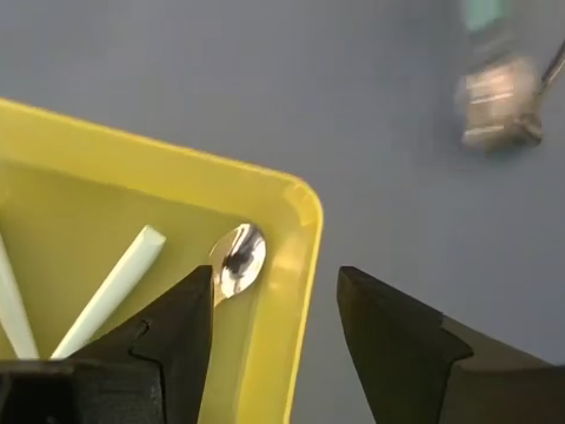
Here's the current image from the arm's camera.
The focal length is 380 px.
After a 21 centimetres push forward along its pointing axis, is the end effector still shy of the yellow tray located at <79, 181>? no
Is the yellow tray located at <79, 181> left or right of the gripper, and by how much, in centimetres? left: 10.3 centimetres
